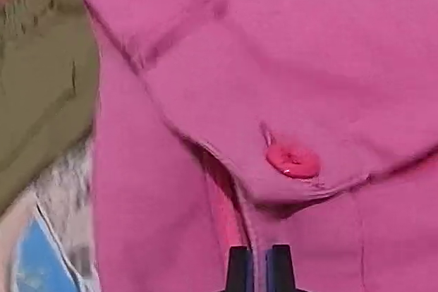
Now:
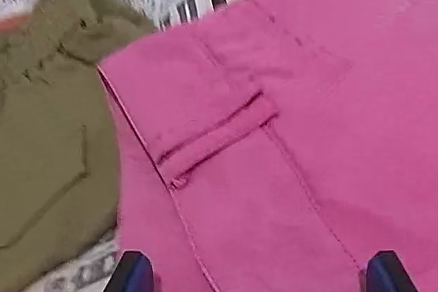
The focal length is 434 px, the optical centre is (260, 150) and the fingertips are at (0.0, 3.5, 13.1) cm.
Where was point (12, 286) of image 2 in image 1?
[7, 194]
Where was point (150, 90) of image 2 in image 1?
[124, 6]
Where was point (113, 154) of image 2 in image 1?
[97, 74]
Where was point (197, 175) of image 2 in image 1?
[161, 57]
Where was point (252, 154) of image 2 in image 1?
[207, 35]
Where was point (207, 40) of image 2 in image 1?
out of view
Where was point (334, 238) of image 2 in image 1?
[275, 86]
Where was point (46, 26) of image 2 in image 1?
out of view
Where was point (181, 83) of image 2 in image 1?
out of view
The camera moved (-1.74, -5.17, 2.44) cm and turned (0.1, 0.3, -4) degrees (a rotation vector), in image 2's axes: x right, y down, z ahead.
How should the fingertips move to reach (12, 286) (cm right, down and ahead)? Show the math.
Same point in image 1: (7, 194)
Lens distortion: too large to triangulate
Depth ≈ 18.6 cm
Right of the camera ≈ -12.6 cm
Down from the camera ≈ 6.9 cm
From the fingertips = (right, down, depth) - fingertips = (-12.6, 6.9, 18.6) - (0.0, 3.5, 13.1) = (-12.6, 3.4, 5.5) cm
Would the fingertips close on that exact spot? no
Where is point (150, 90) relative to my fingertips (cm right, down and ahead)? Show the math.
Same point in image 1: (124, 6)
Lens distortion: too large to triangulate
Depth ≈ 17.1 cm
Right of the camera ≈ -4.5 cm
Down from the camera ≈ -2.4 cm
From the fingertips = (right, down, depth) - fingertips = (-4.5, -2.4, 17.1) - (0.0, 3.5, 13.1) = (-4.5, -5.9, 4.0) cm
Would the fingertips close on that exact spot? no
